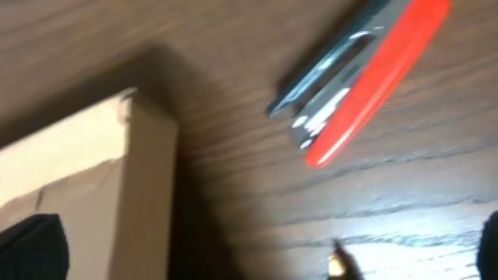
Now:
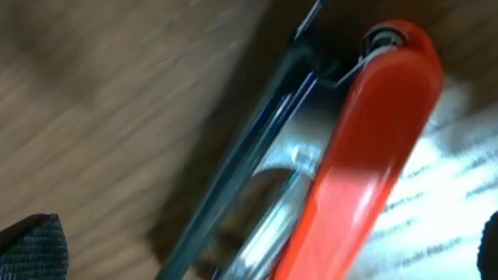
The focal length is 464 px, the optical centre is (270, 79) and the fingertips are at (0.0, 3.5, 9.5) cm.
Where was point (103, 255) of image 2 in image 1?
[246, 91]
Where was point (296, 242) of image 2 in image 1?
[360, 77]
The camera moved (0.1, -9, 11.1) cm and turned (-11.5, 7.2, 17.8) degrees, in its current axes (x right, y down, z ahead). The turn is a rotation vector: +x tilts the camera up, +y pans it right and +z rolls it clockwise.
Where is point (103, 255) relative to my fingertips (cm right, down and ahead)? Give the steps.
Match in image 1: (246, 91)
Lens distortion: small
Without the rotation = (246, 91) rotated by (11.5, -7.2, -17.8) degrees = (177, 14)
Parallax in y = 14 - 255 = -241 px
Pixels from centre = 14 - 79 = -65 px
Depth = (focal length × move down - pixels from centre × move ahead) / parallax = (464 × (-9) - (-65) × 11.1) / (-241) = (-4176 - (-721.5)) / (-241) = -3454.5 / (-241) = 14.3 cm
Right of the camera = (x - centre x) × depth / focal length = (103 - 270) × 14.3 / 464 = -5.1 cm
Down from the camera = (y - centre y) × depth / focal length = (255 - 79) × 14.3 / 464 = 5.4 cm
From the fingertips = (right, down, depth) - fingertips = (-5.1, 5.4, 14.3) - (0.0, 3.5, 9.5) = (-5.1, 1.9, 4.8) cm
If I closed now, would that point be between the fingertips? no
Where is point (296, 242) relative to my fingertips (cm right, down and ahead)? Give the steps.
Match in image 1: (360, 77)
Lens distortion: small
Without the rotation = (360, 77) rotated by (11.5, -7.2, -17.8) degrees = (283, -34)
Parallax in y = -34 - 242 = -276 px
Pixels from centre = -34 - 79 = -113 px
Depth = (focal length × move down - pixels from centre × move ahead) / parallax = (464 × (-9) - (-113) × 11.1) / (-276) = (-4176 - (-1254.3)) / (-276) = -2921.7 / (-276) = 10.6 cm
Right of the camera = (x - centre x) × depth / focal length = (296 - 270) × 10.6 / 464 = 0.6 cm
Down from the camera = (y - centre y) × depth / focal length = (242 - 79) × 10.6 / 464 = 3.7 cm
From the fingertips = (right, down, depth) - fingertips = (0.6, 3.7, 10.6) - (0.0, 3.5, 9.5) = (0.6, 0.2, 1.1) cm
If I closed now, would that point be between the fingertips? maybe
